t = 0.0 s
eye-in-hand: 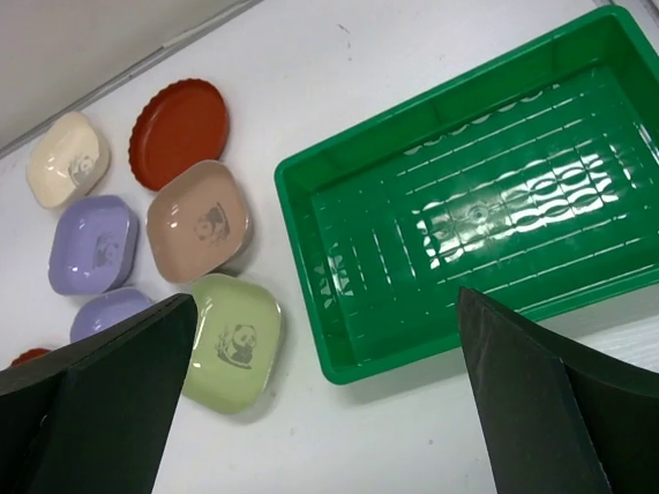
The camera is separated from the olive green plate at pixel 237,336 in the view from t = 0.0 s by 0.545 metres.
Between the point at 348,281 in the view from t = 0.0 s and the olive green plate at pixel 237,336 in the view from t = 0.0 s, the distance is 0.154 metres.
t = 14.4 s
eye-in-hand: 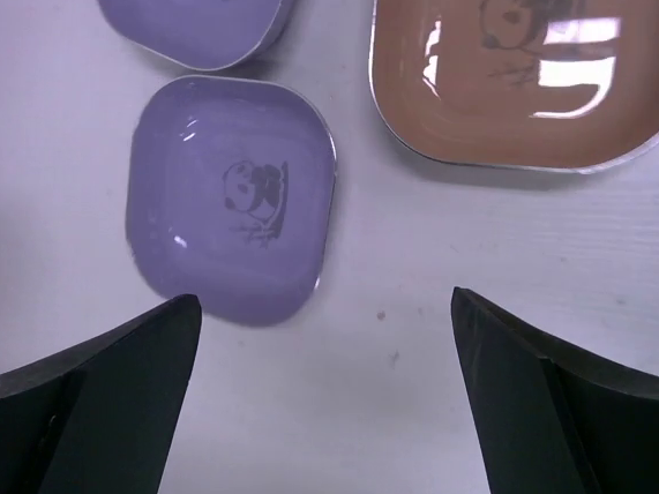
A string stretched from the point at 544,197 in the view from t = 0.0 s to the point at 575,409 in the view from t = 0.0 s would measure 0.412 metres.
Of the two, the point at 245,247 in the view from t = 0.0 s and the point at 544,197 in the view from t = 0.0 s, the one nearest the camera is the point at 544,197 in the view from t = 0.0 s.
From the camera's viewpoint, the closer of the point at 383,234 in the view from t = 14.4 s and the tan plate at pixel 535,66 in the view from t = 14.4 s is the tan plate at pixel 535,66 in the view from t = 14.4 s.
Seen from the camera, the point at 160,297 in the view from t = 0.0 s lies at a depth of 0.607 metres.
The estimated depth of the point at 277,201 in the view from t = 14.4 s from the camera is 0.295 metres.
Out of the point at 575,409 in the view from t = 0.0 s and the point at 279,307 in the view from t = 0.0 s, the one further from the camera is the point at 279,307 in the view from t = 0.0 s.
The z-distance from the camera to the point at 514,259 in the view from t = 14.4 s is 0.244 metres.
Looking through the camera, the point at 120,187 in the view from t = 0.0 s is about 0.686 metres away.
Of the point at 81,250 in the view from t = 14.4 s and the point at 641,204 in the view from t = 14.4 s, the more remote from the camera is the point at 81,250 in the view from t = 14.4 s.
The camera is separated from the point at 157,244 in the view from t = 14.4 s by 0.316 metres.
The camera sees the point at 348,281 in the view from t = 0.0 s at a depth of 0.501 metres.
